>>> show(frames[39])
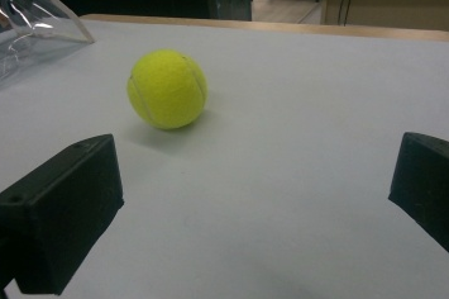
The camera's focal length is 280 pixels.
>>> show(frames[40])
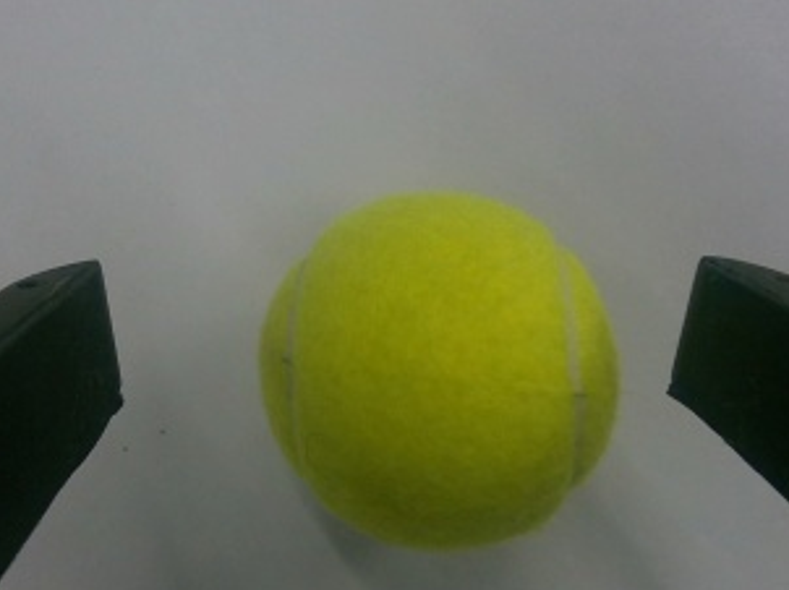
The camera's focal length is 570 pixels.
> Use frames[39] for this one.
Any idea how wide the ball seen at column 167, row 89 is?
Just about 64 millimetres.
